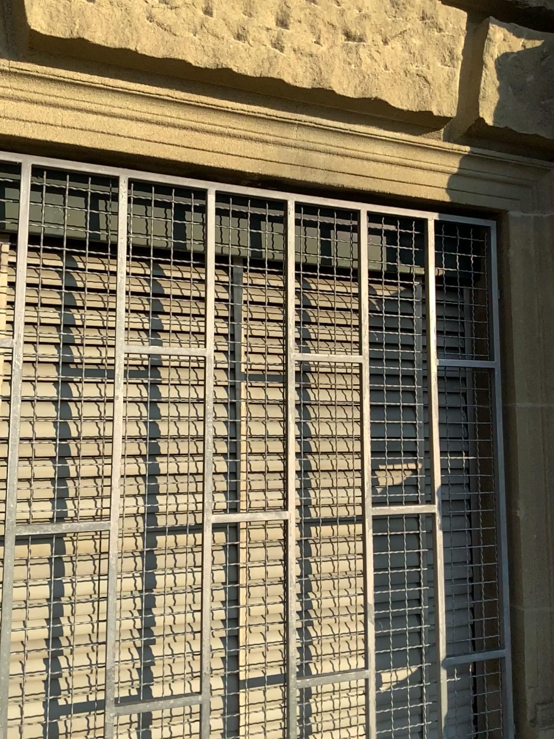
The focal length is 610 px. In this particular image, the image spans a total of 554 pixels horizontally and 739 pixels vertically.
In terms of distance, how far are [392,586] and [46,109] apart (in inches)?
54.0

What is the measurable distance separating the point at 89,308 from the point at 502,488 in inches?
43.3

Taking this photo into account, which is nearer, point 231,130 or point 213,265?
point 231,130

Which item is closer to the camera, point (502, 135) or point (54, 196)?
point (54, 196)

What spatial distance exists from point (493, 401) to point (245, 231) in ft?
2.52

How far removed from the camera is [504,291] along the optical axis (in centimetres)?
163

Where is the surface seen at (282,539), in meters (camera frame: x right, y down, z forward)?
(0.02, 0.44, 1.50)

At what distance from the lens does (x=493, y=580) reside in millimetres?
1591

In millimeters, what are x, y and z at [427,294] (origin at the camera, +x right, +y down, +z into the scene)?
(399, -177, 1616)

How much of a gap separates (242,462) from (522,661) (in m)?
0.85

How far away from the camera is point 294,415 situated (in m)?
1.53

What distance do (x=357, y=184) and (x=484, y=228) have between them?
1.32 feet

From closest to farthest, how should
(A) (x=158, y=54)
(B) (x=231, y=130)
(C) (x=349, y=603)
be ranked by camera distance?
1. (A) (x=158, y=54)
2. (B) (x=231, y=130)
3. (C) (x=349, y=603)

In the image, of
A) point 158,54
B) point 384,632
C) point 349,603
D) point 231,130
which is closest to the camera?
point 158,54

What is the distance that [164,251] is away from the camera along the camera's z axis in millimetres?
1415

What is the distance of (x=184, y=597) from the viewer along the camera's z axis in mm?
1385

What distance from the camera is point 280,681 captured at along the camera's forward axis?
145cm

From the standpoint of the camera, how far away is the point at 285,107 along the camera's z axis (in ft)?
4.53

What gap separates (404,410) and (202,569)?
26.3 inches

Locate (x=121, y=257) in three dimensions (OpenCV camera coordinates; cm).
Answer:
(-35, -23, 137)

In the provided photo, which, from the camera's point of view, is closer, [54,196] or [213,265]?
[54,196]

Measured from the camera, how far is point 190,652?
4.50ft

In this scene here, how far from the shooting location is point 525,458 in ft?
5.06
